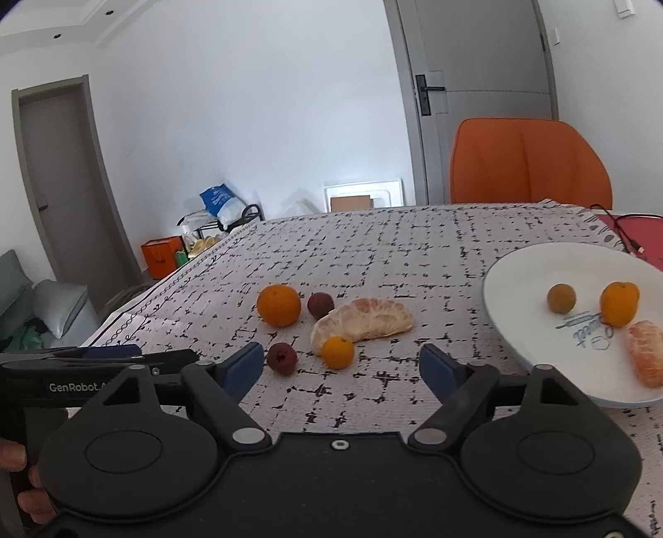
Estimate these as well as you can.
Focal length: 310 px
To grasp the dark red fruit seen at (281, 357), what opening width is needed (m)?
0.026 metres
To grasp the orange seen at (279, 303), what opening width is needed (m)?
0.042 metres
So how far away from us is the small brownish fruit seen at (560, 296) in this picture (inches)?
8.3 inches
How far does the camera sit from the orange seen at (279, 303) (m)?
0.277 metres
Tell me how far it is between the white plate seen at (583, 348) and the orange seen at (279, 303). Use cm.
26.1 centimetres
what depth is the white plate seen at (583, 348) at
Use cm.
17.7 centimetres
